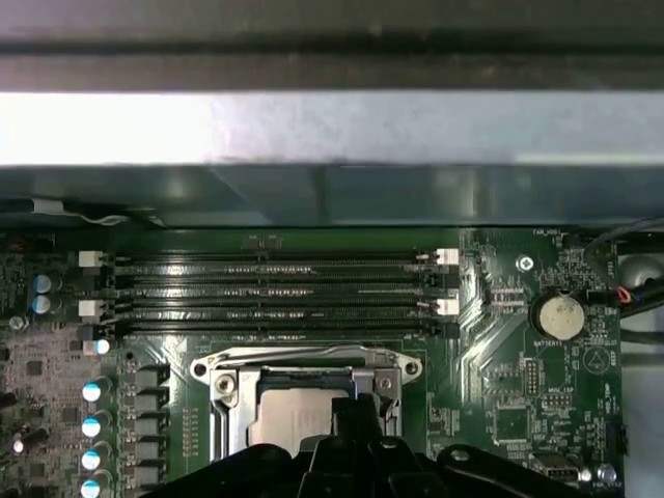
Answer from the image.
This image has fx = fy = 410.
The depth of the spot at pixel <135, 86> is 3.6 centimeters.
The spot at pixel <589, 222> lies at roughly 18.0 centimeters from the camera.
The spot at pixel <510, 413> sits 18.4 centimeters from the camera.
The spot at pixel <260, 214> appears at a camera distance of 15.8 centimeters.
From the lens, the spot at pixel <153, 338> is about 18.3 centimeters away.
